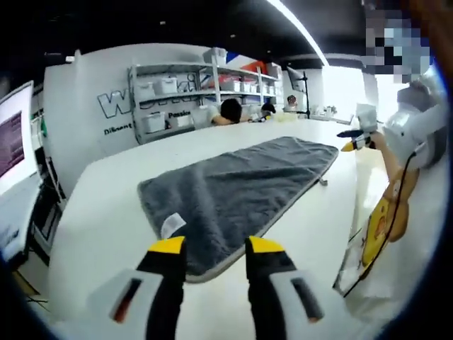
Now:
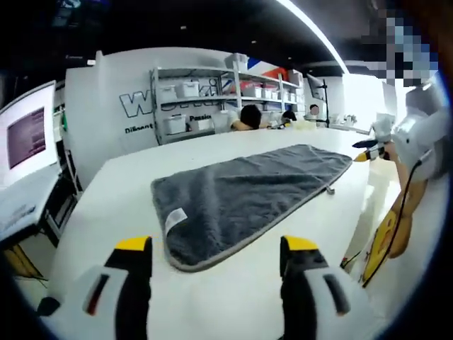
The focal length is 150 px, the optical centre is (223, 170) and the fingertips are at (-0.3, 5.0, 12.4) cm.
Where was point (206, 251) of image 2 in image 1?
[212, 257]
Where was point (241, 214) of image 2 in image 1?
[238, 213]
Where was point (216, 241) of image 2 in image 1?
[220, 245]
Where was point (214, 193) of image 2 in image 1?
[206, 193]
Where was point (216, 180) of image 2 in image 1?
[206, 178]
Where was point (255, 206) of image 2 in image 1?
[252, 203]
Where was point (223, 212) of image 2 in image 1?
[220, 213]
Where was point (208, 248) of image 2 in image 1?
[213, 254]
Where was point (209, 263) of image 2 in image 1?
[217, 271]
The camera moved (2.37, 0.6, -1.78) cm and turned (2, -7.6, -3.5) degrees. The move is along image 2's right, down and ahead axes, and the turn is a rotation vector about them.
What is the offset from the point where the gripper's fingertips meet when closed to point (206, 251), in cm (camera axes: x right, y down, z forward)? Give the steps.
Match in image 1: (212, 257)
Lens distortion: noticeable, but triangulation still works here
Without the rotation = (212, 257) rotated by (-2, 7.6, 3.5) degrees = (226, 264)
Disparity in x = 226 - 206 = 20 px
Pixels from centre = 226 - 223 = 3 px
Depth = (focal length × move right - pixels from centre × move ahead) / disparity = (150 × 2.37 - 3 × (-1.78)) / 20 = (355.5 - (-5.34)) / 20 = 360.84 / 20 = 18.0 cm
Right of the camera ≈ -2.3 cm
Down from the camera ≈ 10.9 cm
From the fingertips = (right, down, depth) - fingertips = (-2.3, 10.9, 18.0) - (-0.3, 5.0, 12.4) = (-2.0, 5.9, 5.6) cm
Would closing now pinch that exact spot? no
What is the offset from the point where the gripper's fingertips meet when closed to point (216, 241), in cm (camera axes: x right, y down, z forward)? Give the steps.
Match in image 1: (220, 245)
Lens distortion: small
Without the rotation = (220, 245) rotated by (-2, 7.6, 3.5) degrees = (235, 252)
Disparity in x = 235 - 216 = 19 px
Pixels from centre = 235 - 223 = 12 px
Depth = (focal length × move right - pixels from centre × move ahead) / disparity = (150 × 2.37 - 12 × (-1.78)) / 19 = (355.5 - (-21.36)) / 19 = 376.86 / 19 = 19.8 cm
Right of the camera ≈ -1.0 cm
Down from the camera ≈ 10.2 cm
From the fingertips = (right, down, depth) - fingertips = (-1.0, 10.2, 19.8) - (-0.3, 5.0, 12.4) = (-0.7, 5.2, 7.4) cm
Would closing now pinch that exact spot? no
